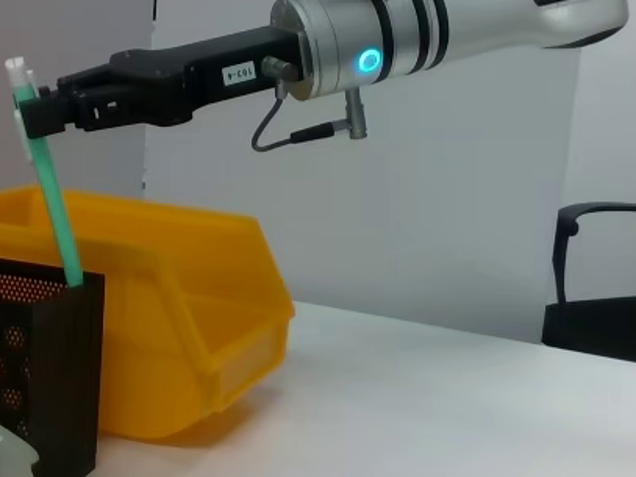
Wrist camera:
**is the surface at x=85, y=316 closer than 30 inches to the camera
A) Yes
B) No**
A

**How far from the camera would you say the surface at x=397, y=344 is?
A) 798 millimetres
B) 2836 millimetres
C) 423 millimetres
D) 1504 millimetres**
A

